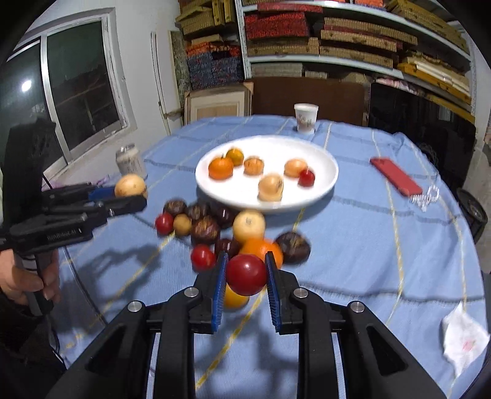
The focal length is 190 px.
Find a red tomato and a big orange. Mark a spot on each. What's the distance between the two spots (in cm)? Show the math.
Red tomato: pixel (246, 276), depth ≈ 10.1 cm
Big orange: pixel (258, 247), depth ≈ 18.5 cm
Difference across the image ≈ 1.2 cm
Depth difference = 18.5 - 10.1 = 8.4 cm
Distance = √(difference across the image² + depth difference²) = √(1.2² + 8.4²) = 8.5 cm
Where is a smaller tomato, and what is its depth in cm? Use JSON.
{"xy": [202, 255], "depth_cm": 20.5}
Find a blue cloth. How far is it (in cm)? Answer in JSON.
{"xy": [377, 248], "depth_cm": 20.6}
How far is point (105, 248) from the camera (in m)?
0.253
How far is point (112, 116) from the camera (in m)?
1.042
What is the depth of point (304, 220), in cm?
26.4
